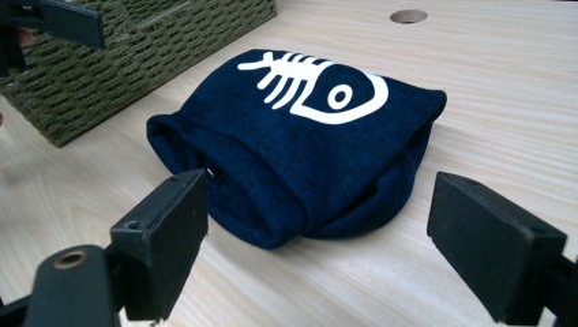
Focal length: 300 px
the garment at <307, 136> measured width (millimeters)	201
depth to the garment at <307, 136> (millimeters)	210
